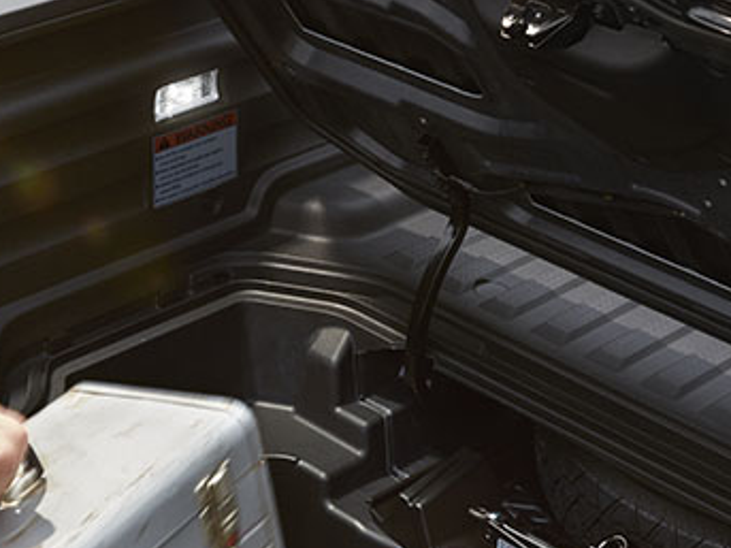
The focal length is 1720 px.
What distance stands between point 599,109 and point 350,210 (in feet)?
3.10

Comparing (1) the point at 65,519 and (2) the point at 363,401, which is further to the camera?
(2) the point at 363,401

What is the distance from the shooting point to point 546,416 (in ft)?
9.15

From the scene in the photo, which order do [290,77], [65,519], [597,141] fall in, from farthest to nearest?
[290,77] → [597,141] → [65,519]

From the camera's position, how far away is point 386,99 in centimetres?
268

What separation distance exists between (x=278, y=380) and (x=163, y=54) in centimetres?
63

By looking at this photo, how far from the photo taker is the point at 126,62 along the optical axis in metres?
2.83

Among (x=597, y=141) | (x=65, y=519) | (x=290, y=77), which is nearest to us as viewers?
(x=65, y=519)

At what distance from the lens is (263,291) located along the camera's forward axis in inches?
122

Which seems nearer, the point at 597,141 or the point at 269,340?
the point at 597,141

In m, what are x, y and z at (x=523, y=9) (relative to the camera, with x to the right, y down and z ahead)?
(0.20, -0.33, 2.19)

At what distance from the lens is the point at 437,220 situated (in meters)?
3.22

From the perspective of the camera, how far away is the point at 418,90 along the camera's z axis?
264cm

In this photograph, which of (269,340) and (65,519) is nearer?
(65,519)

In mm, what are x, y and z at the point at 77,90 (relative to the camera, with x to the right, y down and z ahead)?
(-458, -291, 2731)

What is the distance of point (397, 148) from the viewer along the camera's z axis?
9.39 feet

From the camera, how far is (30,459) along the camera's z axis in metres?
1.68

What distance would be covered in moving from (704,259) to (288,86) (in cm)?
76

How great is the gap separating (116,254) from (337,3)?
66 cm

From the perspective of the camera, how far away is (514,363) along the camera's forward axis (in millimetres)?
2850

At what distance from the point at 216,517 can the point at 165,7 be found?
1.27 meters

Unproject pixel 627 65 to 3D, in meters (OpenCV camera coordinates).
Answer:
(0.33, -0.26, 2.18)

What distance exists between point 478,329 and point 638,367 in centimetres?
27
